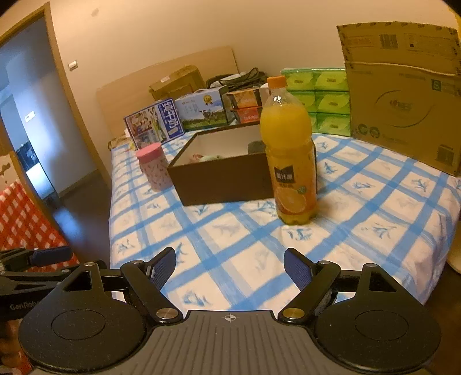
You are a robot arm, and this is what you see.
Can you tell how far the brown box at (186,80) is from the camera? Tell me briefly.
Approximately 1.538 m.
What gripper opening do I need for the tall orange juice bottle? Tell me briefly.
Around 0.083 m across.
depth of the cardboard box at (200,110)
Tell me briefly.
Estimated at 1.072 m.
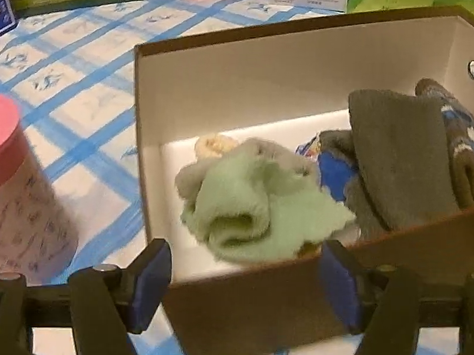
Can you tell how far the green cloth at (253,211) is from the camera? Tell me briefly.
Approximately 0.291 m.
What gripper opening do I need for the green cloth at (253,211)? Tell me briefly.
Around 0.088 m across.
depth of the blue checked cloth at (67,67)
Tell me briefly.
Estimated at 0.589 m.
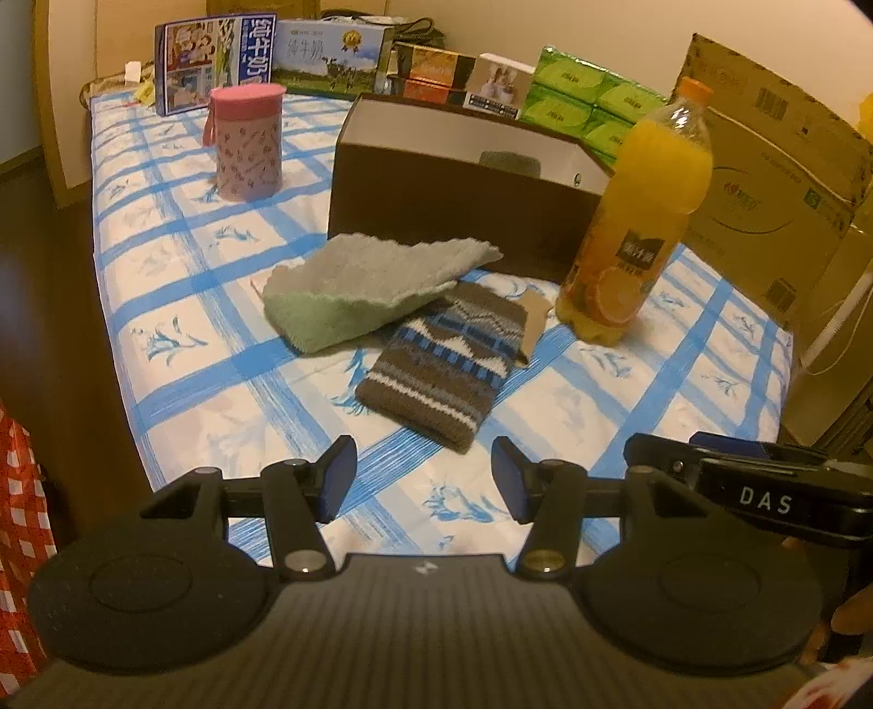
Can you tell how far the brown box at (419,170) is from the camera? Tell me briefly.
Approximately 0.344 m.
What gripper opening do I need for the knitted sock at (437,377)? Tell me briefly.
Around 0.090 m across.
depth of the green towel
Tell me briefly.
Estimated at 0.315 m.
